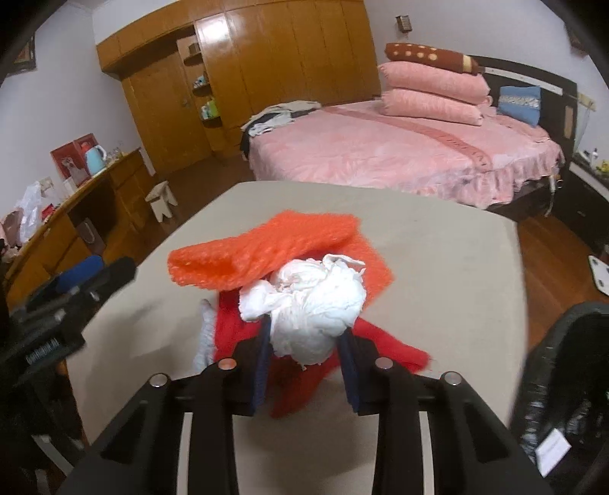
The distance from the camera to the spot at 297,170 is 62.6 cm.
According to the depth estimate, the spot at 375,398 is 6.3 cm from the camera.
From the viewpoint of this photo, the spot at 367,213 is 33.5 cm away.
